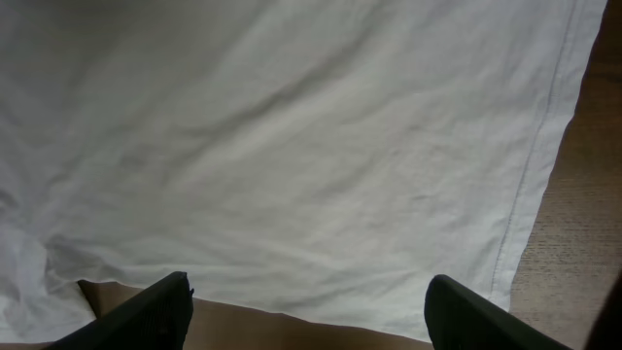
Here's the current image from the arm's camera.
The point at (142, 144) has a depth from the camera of 294 millimeters.
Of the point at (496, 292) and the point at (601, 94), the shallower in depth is the point at (601, 94).
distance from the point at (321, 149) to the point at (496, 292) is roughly 200 millimeters
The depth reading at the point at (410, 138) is 258 millimeters.
